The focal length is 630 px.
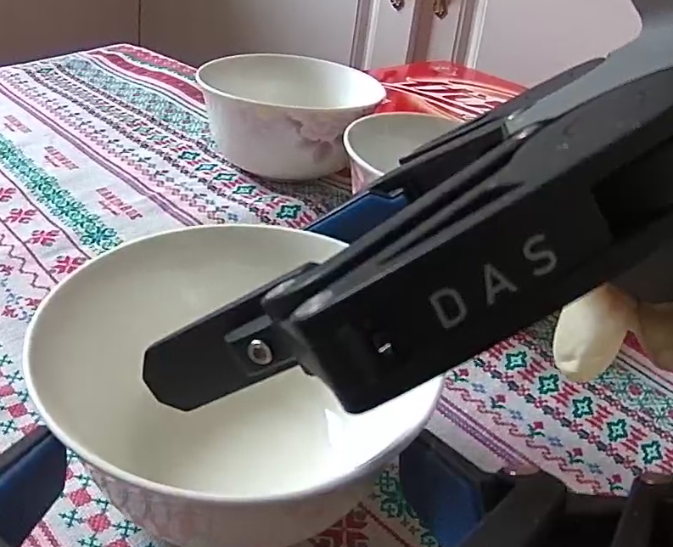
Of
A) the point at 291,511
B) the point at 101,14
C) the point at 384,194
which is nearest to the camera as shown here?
the point at 291,511

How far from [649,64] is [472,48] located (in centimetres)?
74.5

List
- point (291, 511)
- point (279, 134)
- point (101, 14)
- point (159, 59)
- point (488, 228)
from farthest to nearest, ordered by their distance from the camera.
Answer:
1. point (101, 14)
2. point (159, 59)
3. point (279, 134)
4. point (291, 511)
5. point (488, 228)

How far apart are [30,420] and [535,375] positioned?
19.9 centimetres

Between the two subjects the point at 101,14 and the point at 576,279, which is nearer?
the point at 576,279

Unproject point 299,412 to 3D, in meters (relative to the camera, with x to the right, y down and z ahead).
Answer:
(-0.010, 0.040, 0.180)

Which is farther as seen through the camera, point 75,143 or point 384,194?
point 75,143

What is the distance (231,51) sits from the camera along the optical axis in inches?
42.13

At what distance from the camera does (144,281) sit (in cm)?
18.2

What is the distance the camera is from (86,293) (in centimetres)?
16.6

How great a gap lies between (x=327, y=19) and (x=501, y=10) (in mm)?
284

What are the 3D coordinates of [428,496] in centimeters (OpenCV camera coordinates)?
(2.0, 4.6, 12.5)

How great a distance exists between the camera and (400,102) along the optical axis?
0.552 meters

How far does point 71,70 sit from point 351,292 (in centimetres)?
48.7

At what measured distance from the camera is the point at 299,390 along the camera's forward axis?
0.598 feet

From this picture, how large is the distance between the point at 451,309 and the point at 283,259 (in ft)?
0.347

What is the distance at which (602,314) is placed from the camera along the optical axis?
0.140 m

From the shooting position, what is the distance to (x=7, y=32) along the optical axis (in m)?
0.964

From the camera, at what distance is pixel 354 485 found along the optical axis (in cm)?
12.2

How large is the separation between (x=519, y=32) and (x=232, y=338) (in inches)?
29.61

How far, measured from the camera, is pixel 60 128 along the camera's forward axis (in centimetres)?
39.0

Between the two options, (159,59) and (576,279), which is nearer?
(576,279)

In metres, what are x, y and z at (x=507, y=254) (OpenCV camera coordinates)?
(0.026, -0.003, 0.094)
